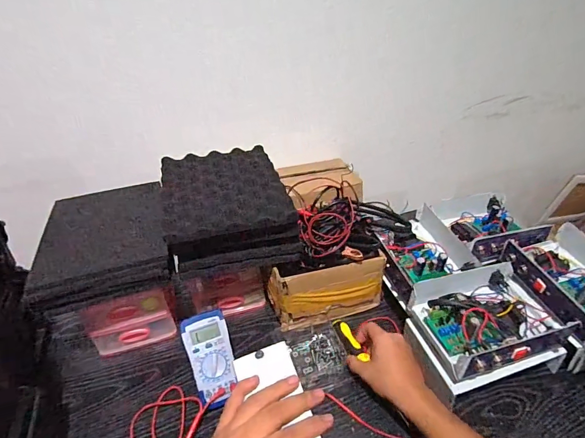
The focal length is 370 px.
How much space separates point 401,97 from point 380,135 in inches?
8.54

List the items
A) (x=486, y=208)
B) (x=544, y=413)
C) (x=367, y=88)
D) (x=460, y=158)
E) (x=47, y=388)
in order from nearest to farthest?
1. (x=544, y=413)
2. (x=47, y=388)
3. (x=486, y=208)
4. (x=367, y=88)
5. (x=460, y=158)

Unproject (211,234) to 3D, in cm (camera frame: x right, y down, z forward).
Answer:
(-12.0, 2.2, 55.6)

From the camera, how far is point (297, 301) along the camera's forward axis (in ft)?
2.104

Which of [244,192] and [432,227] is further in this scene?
[432,227]

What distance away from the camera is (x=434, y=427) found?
0.455m

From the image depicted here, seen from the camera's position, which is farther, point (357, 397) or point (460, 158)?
point (460, 158)

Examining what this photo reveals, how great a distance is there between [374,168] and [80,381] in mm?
1736

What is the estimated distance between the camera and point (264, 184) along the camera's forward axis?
637 mm

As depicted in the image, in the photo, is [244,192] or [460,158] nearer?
[244,192]

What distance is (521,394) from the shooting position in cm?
54.8

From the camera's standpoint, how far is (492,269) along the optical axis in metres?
0.624

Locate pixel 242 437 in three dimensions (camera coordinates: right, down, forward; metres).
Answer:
(-0.044, 0.196, 0.333)

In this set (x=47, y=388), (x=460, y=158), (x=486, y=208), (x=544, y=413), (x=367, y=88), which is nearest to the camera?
(x=544, y=413)

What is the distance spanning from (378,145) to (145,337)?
4.987 feet

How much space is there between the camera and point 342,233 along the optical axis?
2.130 feet

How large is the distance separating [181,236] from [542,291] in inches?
23.65

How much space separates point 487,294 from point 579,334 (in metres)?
0.142

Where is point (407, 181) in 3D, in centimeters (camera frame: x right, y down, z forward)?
(67.1, -21.9, 207.8)

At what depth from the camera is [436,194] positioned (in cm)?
215.3

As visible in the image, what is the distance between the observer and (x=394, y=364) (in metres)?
0.524

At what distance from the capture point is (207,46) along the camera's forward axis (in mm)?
1023

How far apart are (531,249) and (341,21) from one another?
3.593 ft
